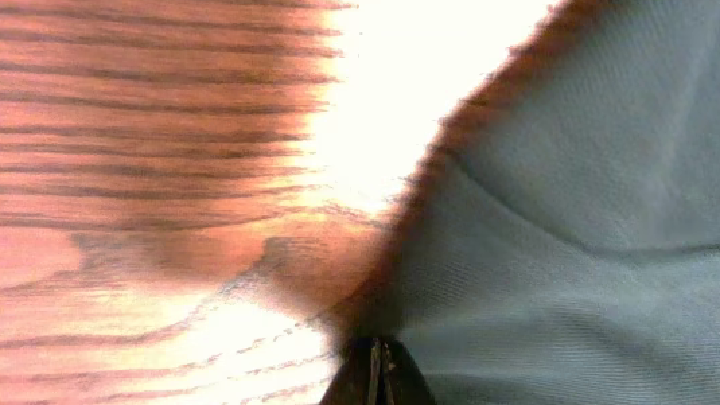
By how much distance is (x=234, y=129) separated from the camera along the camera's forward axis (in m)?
0.081

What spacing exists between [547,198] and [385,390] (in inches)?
2.12

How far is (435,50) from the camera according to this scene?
8.0 cm

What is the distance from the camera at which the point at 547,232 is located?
9.7 centimetres

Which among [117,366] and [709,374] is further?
[709,374]

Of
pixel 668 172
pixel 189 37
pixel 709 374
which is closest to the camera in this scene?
pixel 189 37

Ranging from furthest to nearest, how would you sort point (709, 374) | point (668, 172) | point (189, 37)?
point (709, 374), point (668, 172), point (189, 37)

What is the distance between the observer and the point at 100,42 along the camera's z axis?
7.3cm

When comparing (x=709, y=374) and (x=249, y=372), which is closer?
(x=249, y=372)

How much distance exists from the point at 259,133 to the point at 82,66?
3.0 cm

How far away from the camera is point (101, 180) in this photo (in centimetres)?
8.1

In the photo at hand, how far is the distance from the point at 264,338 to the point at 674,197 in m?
0.100

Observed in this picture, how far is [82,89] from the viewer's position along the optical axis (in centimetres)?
7.5

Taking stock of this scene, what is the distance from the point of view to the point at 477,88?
83mm

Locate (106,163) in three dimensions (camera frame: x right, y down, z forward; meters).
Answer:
(-0.045, -0.007, 0.080)

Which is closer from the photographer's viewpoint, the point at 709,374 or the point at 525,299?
the point at 525,299

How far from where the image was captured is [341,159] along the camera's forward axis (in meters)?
0.085

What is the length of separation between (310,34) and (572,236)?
72 mm

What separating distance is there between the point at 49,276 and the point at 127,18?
0.170ft

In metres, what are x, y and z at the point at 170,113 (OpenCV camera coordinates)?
(-0.033, -0.016, 0.079)

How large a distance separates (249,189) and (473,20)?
0.052 meters

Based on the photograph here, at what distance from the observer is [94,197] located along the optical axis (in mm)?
82

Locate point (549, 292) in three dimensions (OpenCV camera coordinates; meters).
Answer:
(0.046, 0.022, 0.102)
